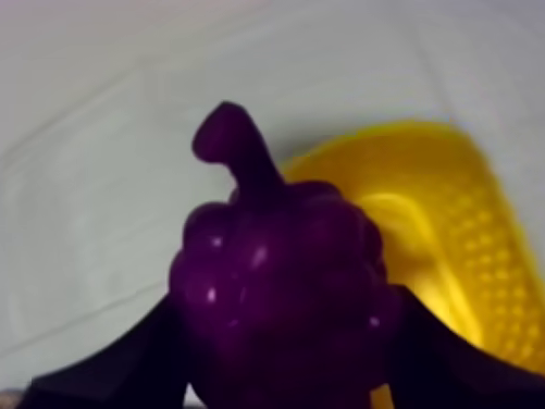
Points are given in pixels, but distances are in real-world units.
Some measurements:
How far is the spot at 50,115 away from the spot at 473,139? Use a full sentence.

The 3D distance between the spot at 50,115 and the spot at 473,139 comes to 407 mm.

The spot at 434,251 vs the basket at 470,218: is the first one nearer the camera?

no

How far does the camera sit from the spot at 89,35? Use a full sentence.

The spot at 89,35 appears at a camera distance of 395 mm.

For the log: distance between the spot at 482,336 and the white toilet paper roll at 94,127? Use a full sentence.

I can't spot any white toilet paper roll.

